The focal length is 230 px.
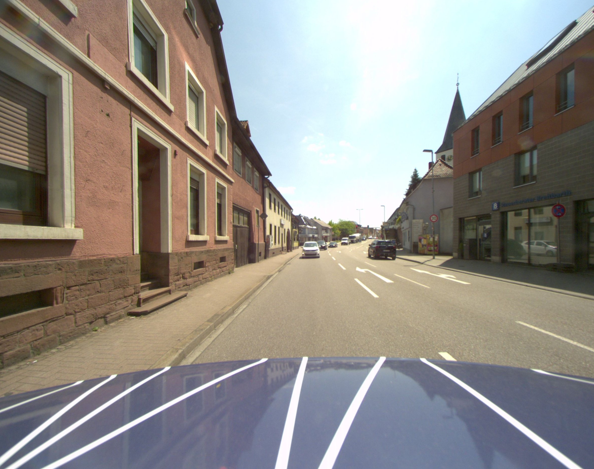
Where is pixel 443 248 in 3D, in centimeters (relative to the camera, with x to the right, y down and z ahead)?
(1476, 143, 2245)

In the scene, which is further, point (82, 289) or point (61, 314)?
point (82, 289)

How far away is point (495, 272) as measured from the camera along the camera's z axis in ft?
33.6

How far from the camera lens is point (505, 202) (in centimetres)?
1247

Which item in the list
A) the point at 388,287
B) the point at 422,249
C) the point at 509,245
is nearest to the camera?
the point at 388,287

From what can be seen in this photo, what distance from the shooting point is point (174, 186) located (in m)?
6.00

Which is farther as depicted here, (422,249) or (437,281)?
(422,249)

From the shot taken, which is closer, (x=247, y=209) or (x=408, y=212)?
(x=247, y=209)

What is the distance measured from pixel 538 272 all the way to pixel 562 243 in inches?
60.2

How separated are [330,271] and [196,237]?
263 inches

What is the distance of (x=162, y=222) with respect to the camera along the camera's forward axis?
18.1ft

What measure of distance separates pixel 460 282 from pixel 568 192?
6525mm

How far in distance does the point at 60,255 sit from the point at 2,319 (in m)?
0.86

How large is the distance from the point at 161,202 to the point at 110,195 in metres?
1.45

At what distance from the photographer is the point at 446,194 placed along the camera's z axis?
2300 cm

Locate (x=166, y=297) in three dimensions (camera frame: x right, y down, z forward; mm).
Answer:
(-3023, 1461, 5380)

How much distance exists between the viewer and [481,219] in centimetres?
1470

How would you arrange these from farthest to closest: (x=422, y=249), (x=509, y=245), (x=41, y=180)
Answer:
(x=422, y=249) → (x=509, y=245) → (x=41, y=180)

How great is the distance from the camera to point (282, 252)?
2564 cm

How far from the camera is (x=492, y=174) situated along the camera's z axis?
529 inches

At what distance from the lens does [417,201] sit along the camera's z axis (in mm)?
24019

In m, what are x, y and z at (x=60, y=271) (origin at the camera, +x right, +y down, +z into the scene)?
(-3.20, 0.50, 3.22)

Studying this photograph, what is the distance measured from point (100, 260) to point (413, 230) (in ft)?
82.5
